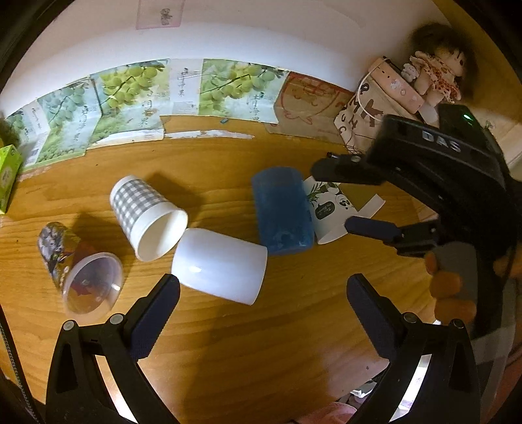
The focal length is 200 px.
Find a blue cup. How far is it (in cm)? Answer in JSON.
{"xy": [282, 210], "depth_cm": 23.0}
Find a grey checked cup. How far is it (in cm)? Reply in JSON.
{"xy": [147, 217], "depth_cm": 16.4}
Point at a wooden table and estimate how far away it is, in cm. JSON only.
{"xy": [228, 342], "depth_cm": 19.8}
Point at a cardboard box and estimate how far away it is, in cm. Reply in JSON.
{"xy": [310, 101], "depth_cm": 37.5}
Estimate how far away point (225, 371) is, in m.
0.181
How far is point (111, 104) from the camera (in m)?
0.257
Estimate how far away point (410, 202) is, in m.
0.409
